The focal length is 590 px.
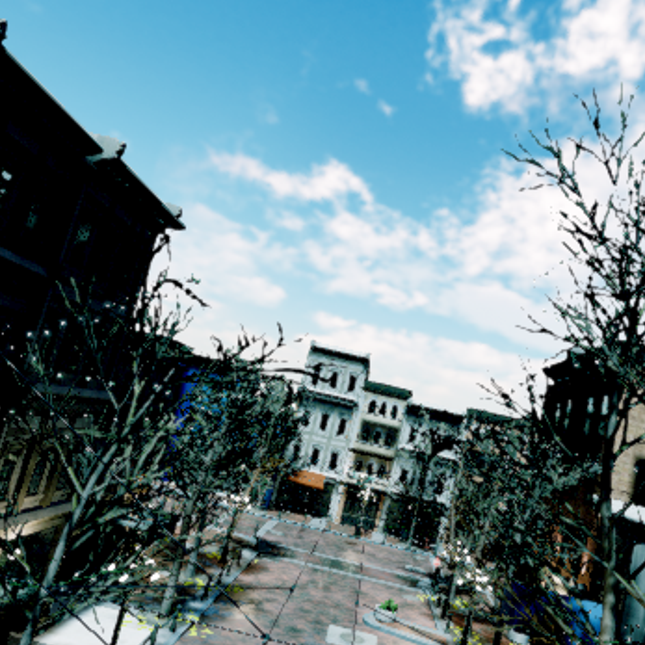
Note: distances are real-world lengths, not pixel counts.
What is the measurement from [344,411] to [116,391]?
30259 mm

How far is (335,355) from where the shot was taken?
5244 cm

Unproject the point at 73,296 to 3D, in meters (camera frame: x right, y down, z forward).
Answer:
(-7.10, -0.63, 18.39)

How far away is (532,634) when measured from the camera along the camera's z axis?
60.3 ft

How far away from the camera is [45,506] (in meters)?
19.4

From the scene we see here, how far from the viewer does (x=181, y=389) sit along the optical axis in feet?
94.6

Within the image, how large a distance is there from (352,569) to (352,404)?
1773cm

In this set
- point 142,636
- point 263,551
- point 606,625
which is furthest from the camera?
point 263,551

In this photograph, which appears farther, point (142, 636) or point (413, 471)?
point (413, 471)

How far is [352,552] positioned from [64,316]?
28.4 meters

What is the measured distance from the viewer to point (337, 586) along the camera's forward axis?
31.1 meters

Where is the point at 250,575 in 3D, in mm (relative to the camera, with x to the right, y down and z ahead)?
(-3452, 12850, 30045)

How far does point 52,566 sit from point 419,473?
130 feet

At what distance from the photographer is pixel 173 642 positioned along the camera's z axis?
20185mm

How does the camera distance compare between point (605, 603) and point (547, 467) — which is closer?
point (605, 603)

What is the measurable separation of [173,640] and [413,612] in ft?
44.5

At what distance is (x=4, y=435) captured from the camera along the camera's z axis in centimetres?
1661

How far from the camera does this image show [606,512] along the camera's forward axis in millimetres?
12857

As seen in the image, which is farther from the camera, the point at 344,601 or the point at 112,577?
the point at 344,601

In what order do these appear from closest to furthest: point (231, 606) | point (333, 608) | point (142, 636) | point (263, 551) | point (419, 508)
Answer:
point (142, 636), point (231, 606), point (333, 608), point (263, 551), point (419, 508)

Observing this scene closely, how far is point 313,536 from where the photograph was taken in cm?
4271

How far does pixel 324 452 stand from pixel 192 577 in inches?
954

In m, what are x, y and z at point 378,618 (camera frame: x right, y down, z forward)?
(2.62, 13.44, 26.19)
